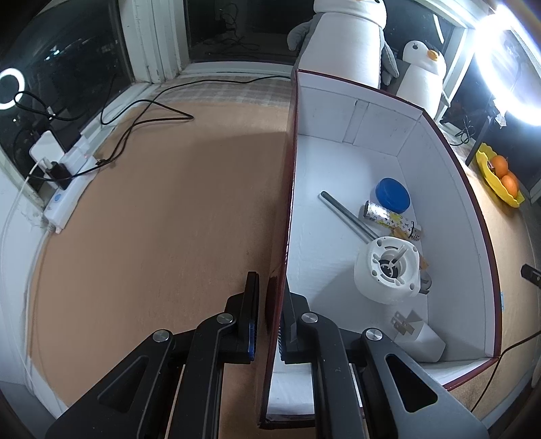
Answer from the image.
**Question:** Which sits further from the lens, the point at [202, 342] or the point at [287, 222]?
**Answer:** The point at [287, 222]

